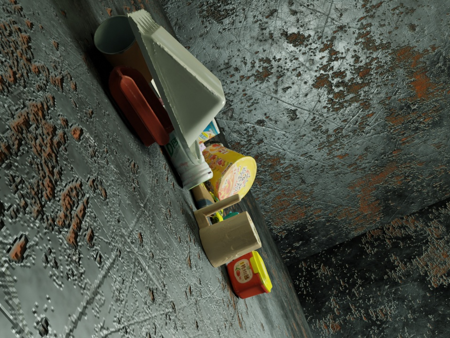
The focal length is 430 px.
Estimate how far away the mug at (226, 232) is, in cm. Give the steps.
Endpoints: (214, 203), (237, 258)
True size ≈ 12.1 cm
Size in pixels = √((237 − 214)² + (258 − 203)²) = 60 px
Depth = focal length × true size ÷ size in pixels = 430 × 12.1 ÷ 60 = 86.7 cm
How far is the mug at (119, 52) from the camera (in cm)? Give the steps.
Endpoints: (121, 15), (149, 82)
True size ≈ 12.9 cm
Size in pixels = √((149 − 121)² + (82 − 15)²) = 73 px
Depth = focal length × true size ÷ size in pixels = 430 × 12.9 ÷ 73 = 76.0 cm
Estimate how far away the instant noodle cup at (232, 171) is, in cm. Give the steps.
Endpoints: (219, 143), (219, 200)
True size ≈ 14.4 cm
Size in pixels = 200 − 143 = 57 px
Depth = focal length × true size ÷ size in pixels = 430 × 14.4 ÷ 57 = 108.6 cm
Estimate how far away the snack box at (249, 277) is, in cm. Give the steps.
Endpoints: (241, 256), (256, 295)
True size ≈ 9.4 cm
Size in pixels = √((256 − 241)² + (295 − 256)²) = 42 px
Depth = focal length × true size ÷ size in pixels = 430 × 9.4 ÷ 42 = 96.2 cm
